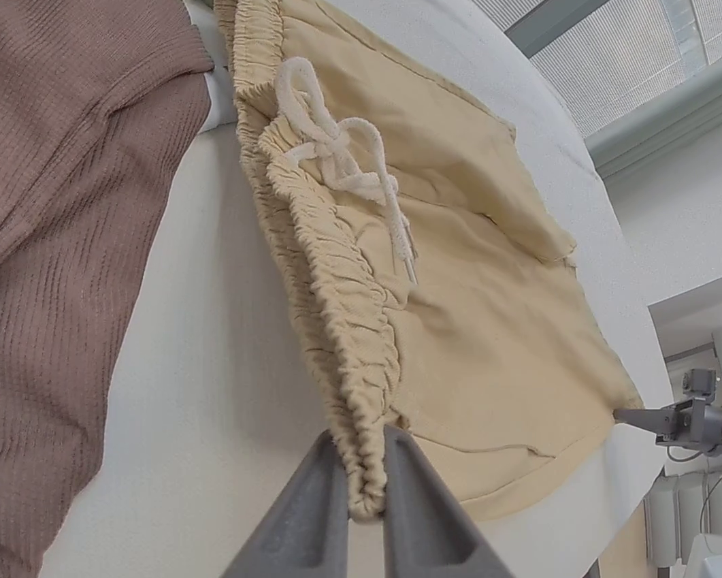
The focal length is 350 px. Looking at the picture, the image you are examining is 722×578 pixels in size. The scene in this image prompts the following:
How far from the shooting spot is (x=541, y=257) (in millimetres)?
360

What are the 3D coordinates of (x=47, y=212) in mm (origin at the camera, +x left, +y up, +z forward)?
(116, 25, 101)

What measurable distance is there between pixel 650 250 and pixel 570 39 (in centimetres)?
120.2

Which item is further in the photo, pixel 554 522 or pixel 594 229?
pixel 594 229

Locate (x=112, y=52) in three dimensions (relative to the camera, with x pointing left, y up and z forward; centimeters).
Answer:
(10.9, 9.9, 11.1)

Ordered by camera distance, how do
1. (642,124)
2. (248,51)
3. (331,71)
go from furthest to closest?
(642,124), (331,71), (248,51)

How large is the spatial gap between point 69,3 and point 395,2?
0.476 metres

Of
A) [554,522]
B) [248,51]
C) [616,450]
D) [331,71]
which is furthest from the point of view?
[616,450]

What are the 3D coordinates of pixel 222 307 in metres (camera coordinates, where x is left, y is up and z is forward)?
(0.064, -0.009, 0.157)

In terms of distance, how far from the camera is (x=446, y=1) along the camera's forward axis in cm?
64.8

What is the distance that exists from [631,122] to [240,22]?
197.6 centimetres

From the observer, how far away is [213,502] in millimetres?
126

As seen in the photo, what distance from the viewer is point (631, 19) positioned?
96.9 cm

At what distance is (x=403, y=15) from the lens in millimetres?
413

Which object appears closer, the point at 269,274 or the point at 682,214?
the point at 269,274

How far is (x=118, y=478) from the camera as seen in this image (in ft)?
0.351

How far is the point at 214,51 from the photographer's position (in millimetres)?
190

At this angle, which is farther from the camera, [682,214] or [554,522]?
[682,214]

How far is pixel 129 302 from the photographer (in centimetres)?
12.9

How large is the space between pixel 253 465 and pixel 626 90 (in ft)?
6.723

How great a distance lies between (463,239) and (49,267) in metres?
0.251

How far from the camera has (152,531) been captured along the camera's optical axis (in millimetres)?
108

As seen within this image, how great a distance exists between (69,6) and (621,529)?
2.494 ft
